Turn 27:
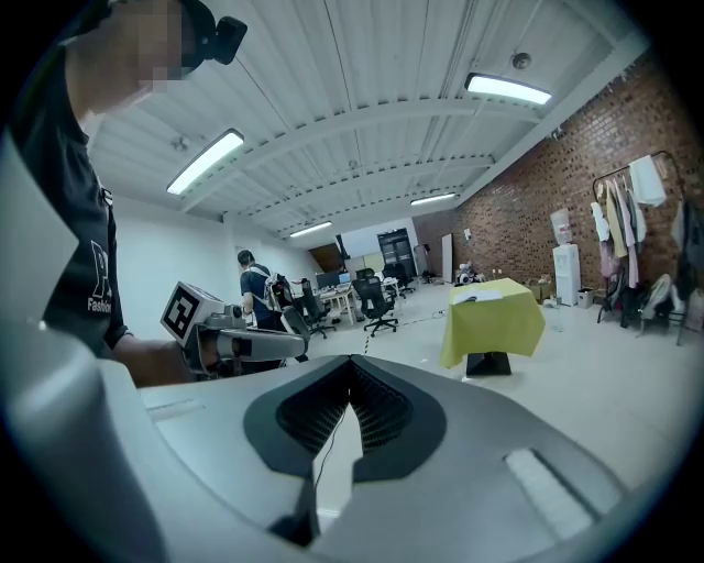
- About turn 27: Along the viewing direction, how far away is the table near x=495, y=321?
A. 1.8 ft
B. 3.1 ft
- B.
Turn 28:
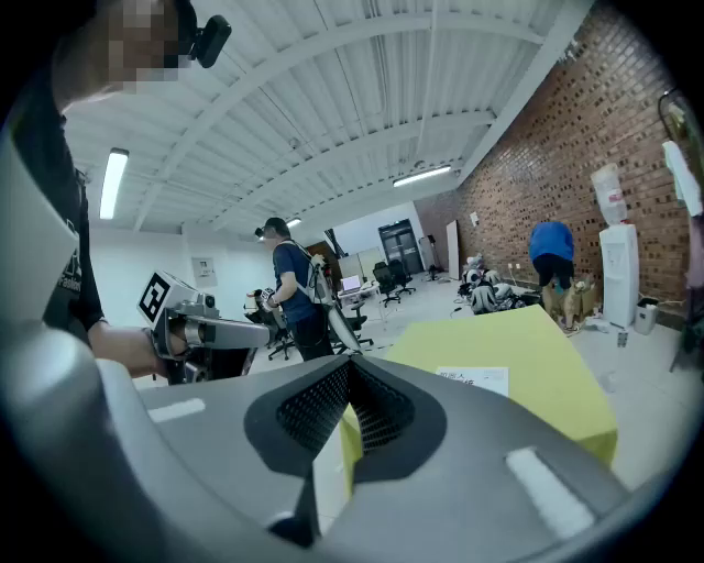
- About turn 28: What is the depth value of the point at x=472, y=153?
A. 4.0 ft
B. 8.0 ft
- B.
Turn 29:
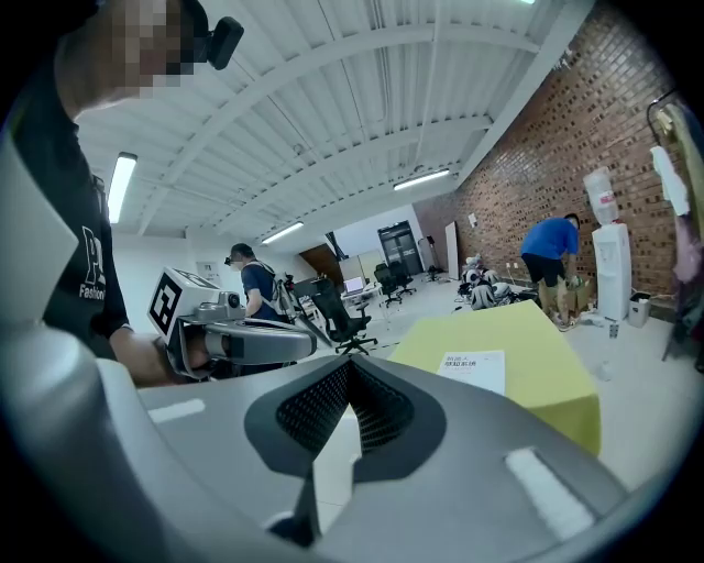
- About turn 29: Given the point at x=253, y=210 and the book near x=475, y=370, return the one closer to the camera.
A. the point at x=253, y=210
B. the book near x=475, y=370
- B.
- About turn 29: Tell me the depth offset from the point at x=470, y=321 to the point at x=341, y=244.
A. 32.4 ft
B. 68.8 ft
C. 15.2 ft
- C.
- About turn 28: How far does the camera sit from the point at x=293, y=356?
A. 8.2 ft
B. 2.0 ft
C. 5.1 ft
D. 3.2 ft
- A.
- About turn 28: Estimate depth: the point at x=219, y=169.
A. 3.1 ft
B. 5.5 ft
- B.
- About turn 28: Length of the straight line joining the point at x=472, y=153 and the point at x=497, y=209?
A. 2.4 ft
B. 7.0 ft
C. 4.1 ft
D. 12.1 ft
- C.
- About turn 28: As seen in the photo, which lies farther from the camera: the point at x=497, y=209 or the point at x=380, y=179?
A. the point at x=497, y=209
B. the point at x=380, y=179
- B.
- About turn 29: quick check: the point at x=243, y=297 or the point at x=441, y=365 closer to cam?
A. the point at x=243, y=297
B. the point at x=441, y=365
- B.
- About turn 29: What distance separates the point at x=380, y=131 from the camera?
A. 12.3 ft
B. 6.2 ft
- B.
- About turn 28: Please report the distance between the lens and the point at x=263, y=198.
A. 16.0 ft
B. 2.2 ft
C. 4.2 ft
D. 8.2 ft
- D.
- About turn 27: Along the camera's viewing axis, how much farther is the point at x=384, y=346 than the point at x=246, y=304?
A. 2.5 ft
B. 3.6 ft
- A.
